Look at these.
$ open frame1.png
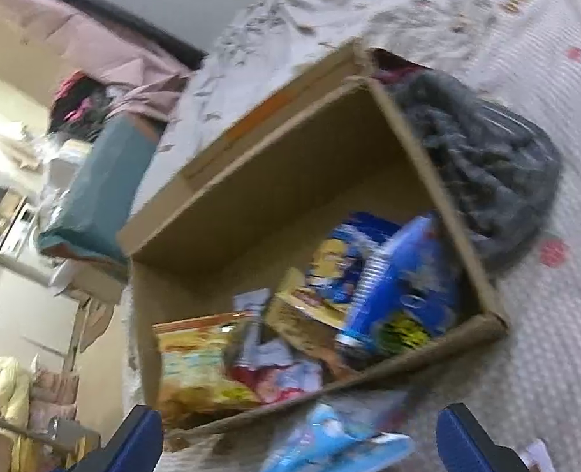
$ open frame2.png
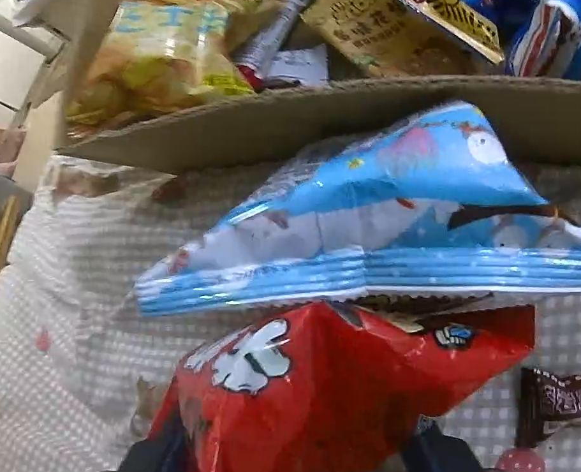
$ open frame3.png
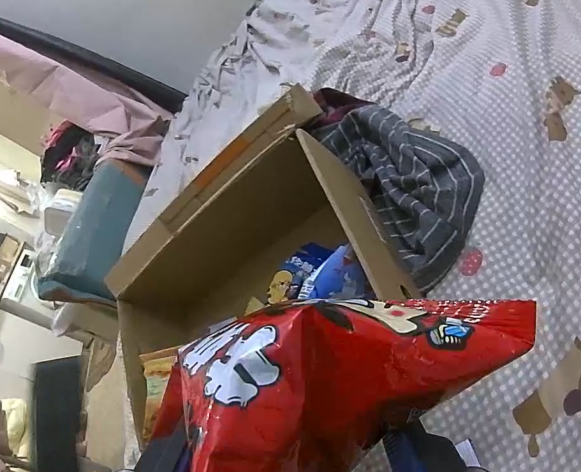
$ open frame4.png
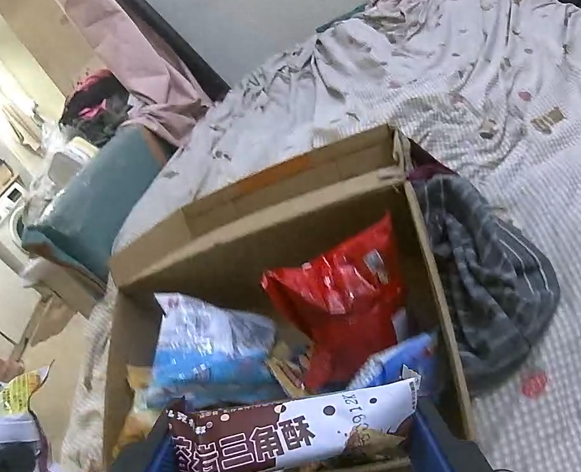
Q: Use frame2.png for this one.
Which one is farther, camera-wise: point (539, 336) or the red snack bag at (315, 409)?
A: Point (539, 336)
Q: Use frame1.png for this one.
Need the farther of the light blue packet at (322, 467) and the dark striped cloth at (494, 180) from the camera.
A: The dark striped cloth
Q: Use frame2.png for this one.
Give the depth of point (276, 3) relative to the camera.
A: 20.3 cm
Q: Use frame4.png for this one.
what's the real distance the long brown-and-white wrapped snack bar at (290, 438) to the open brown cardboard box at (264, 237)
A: 23.0 cm
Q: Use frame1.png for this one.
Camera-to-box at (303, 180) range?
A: 34.0 cm
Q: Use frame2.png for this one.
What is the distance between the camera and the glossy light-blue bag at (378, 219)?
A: 8.7 cm
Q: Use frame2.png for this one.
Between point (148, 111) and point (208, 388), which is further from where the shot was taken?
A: Point (148, 111)
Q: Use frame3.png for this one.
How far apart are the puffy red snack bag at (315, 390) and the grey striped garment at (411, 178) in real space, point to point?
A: 27.3 cm
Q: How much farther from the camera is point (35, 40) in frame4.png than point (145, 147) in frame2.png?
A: 122.8 cm
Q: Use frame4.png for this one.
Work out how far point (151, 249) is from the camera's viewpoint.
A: 43.3 cm
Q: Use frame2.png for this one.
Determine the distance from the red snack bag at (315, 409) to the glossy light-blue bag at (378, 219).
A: 4.5 cm
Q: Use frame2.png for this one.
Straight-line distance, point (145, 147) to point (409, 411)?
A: 14.9 cm
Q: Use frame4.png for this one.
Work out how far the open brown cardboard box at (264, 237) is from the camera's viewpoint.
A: 31.2 cm
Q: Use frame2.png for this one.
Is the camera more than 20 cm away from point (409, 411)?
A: No
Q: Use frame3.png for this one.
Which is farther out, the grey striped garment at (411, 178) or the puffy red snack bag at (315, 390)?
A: The grey striped garment
